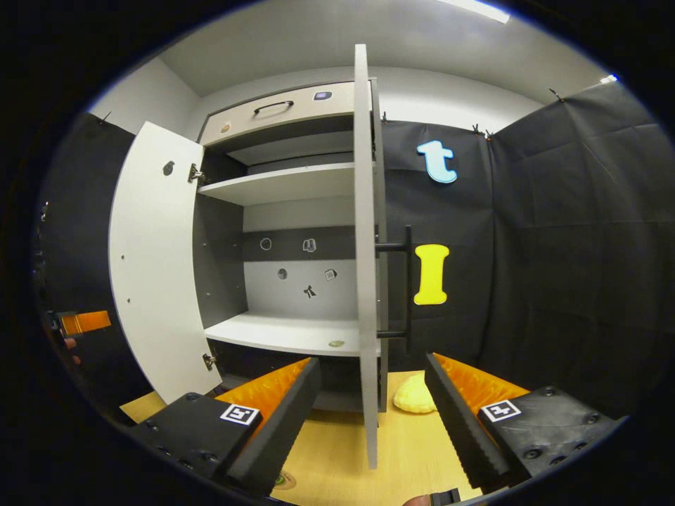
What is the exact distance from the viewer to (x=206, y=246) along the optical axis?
0.60 meters

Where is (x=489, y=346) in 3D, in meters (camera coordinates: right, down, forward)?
(0.792, 0.575, 0.905)

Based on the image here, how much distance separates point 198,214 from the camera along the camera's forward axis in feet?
1.83

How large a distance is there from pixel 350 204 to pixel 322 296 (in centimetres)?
37.4

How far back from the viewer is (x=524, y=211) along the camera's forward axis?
0.75 meters

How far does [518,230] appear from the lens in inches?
30.96

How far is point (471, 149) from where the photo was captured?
0.99m

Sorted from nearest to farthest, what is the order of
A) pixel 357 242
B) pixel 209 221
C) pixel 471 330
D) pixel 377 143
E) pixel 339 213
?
pixel 357 242, pixel 377 143, pixel 209 221, pixel 339 213, pixel 471 330

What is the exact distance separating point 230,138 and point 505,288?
1300 mm

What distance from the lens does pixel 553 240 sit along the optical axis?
22.87 inches

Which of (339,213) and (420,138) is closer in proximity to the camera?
(339,213)

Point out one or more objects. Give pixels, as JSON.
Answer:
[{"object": "wooden table", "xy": [338, 457]}]

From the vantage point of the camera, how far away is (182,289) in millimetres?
482

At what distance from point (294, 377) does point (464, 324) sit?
1144 mm

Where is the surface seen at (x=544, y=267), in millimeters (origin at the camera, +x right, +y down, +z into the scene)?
(830, 61, 624)

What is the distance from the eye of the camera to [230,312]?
703mm

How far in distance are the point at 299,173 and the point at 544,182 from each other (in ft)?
3.15

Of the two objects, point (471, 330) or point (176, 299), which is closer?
point (176, 299)
